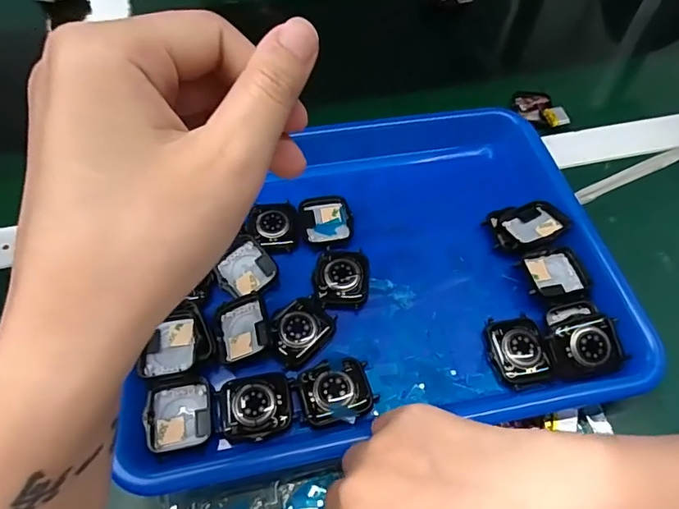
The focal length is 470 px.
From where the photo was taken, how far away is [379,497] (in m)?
0.183

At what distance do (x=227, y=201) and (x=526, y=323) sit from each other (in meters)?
0.245

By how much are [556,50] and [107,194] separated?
1.700m

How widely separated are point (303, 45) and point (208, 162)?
54mm

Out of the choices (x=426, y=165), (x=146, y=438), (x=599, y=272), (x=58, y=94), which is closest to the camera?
(x=58, y=94)

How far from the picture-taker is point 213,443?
0.275 m

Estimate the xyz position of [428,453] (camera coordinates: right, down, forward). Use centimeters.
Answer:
(3.5, 7.8, 18.5)

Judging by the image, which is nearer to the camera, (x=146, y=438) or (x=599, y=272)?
(x=146, y=438)

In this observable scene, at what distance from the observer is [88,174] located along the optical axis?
0.116 m

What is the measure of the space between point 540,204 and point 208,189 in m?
0.299

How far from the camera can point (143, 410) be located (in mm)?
271

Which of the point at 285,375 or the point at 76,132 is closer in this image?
the point at 76,132

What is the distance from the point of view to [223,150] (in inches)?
5.04

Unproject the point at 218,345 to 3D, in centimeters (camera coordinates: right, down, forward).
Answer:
(-7.7, 5.8, 30.0)

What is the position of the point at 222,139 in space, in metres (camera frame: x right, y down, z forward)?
(-0.032, -0.031, 0.128)

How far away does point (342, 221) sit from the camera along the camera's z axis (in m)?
0.360

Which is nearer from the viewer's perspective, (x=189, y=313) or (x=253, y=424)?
(x=253, y=424)

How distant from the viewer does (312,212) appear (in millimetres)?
362

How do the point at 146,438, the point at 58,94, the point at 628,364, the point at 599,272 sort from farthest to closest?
the point at 599,272 > the point at 628,364 > the point at 146,438 > the point at 58,94

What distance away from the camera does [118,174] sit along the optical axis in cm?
11.8

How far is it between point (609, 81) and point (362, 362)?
977 millimetres

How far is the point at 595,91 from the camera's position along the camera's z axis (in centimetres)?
102.1

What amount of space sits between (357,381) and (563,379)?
0.126 m
